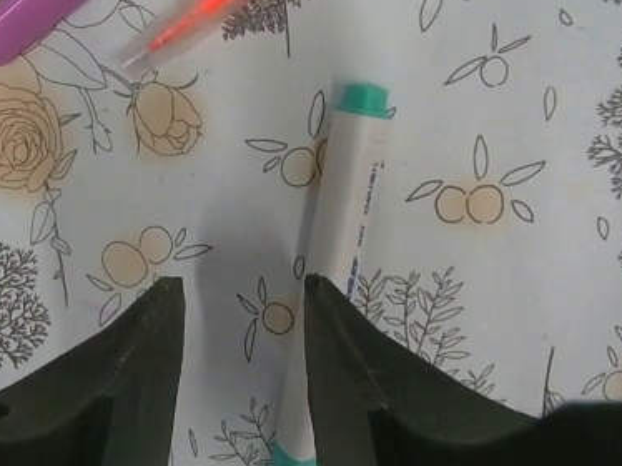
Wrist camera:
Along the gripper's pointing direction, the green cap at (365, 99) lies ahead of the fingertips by 3.2cm.
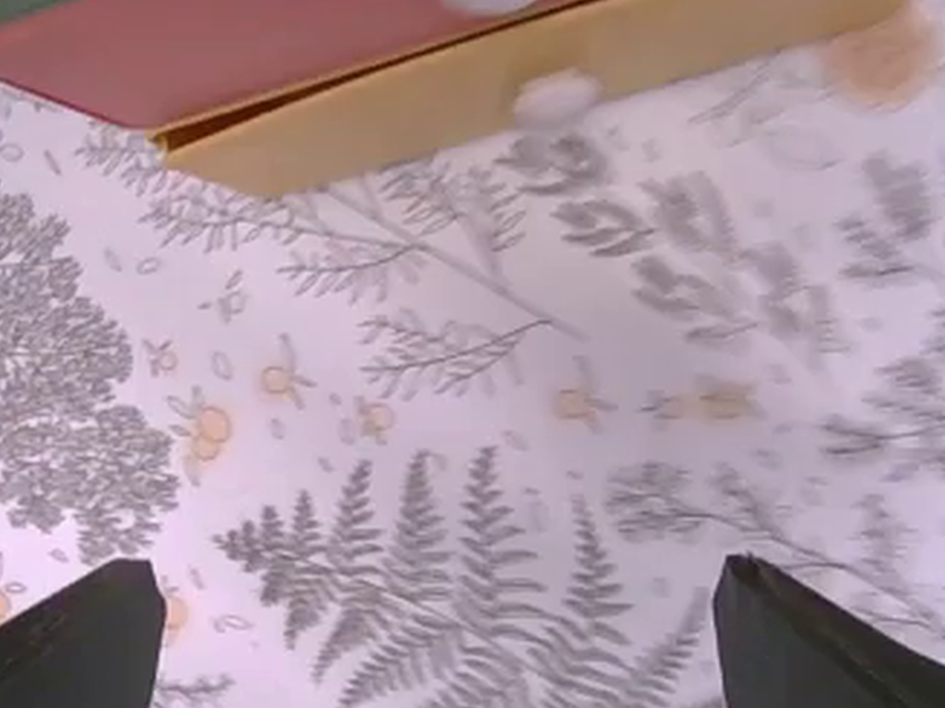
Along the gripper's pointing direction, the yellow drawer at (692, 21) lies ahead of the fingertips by 16.1cm.
